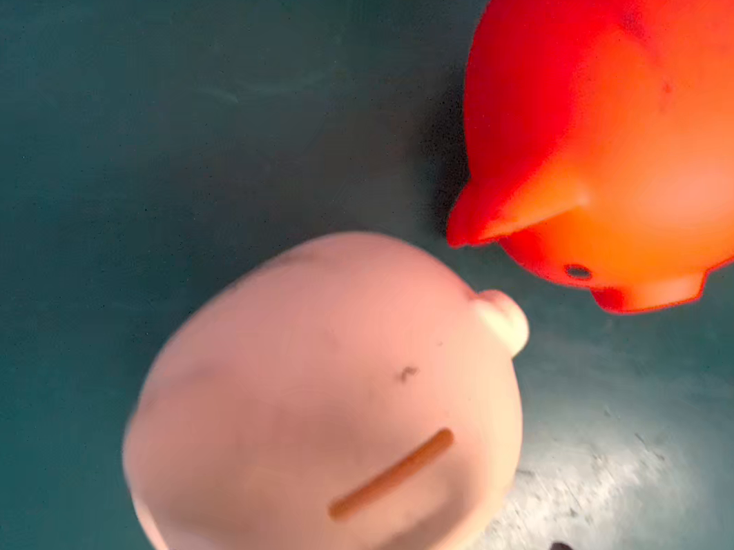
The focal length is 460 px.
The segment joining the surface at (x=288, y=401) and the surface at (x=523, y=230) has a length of 0.087 m.
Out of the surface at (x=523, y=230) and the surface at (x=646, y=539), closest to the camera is the surface at (x=523, y=230).
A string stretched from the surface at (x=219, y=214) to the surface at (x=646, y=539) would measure 0.243 m.
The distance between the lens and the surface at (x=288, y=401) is 0.113 m.
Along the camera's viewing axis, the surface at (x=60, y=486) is 0.196 m out.
